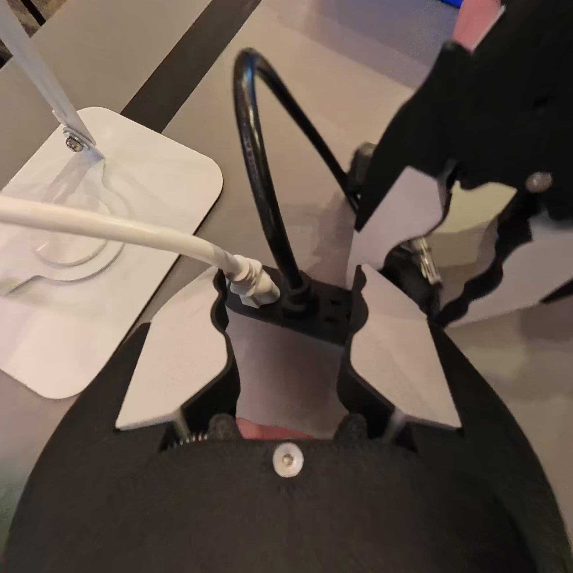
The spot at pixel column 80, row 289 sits 20.1 cm from the camera.
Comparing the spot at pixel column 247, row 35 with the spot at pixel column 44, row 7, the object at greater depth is the spot at pixel column 44, row 7.
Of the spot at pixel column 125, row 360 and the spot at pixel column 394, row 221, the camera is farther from the spot at pixel column 394, row 221.
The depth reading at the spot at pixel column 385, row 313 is 9.1 cm.
